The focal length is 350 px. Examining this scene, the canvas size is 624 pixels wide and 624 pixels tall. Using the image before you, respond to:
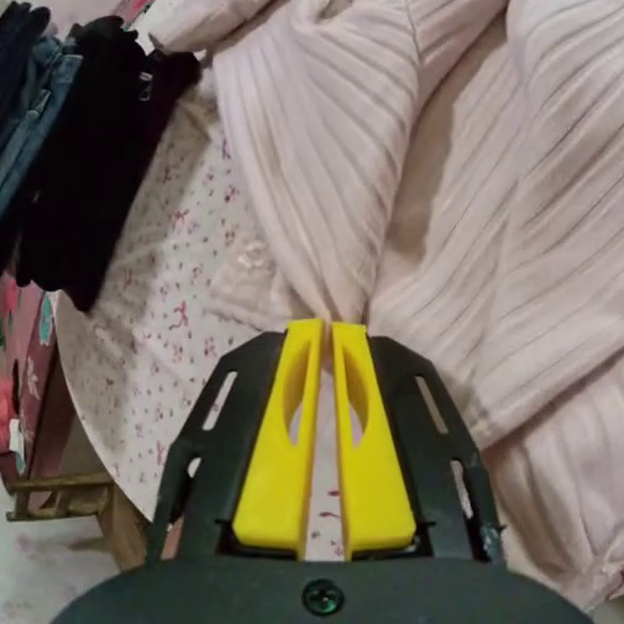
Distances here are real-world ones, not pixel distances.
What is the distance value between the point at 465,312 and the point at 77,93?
46.2 centimetres

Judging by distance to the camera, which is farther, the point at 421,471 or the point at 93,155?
the point at 93,155

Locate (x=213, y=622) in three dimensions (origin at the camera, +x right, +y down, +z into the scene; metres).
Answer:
(-0.016, 0.048, 0.039)

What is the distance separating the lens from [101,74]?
319 millimetres

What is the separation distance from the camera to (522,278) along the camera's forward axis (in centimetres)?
14.0

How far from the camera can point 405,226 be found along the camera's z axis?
0.625 ft

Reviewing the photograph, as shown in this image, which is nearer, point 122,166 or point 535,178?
point 535,178

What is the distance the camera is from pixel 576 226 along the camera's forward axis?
0.125m

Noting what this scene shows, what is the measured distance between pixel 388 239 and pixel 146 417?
0.297 metres

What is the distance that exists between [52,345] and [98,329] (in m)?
0.630

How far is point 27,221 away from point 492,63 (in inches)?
19.31

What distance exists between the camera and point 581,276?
12.2 centimetres

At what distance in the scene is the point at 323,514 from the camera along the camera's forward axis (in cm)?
20.1

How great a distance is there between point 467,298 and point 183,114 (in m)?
0.404

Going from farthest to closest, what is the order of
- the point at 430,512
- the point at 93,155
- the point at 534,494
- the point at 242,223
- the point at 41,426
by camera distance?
the point at 41,426 → the point at 93,155 → the point at 242,223 → the point at 534,494 → the point at 430,512

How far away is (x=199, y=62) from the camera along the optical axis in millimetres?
386

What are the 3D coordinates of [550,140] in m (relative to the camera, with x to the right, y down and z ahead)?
(0.105, -0.078, 0.122)

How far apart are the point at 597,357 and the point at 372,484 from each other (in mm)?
109

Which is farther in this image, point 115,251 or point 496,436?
point 115,251

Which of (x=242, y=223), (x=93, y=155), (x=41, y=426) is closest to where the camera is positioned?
(x=242, y=223)

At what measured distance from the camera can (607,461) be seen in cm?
9.7

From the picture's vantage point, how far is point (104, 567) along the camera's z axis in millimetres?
1096

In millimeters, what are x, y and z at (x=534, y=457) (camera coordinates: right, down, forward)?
(90, 58, 115)
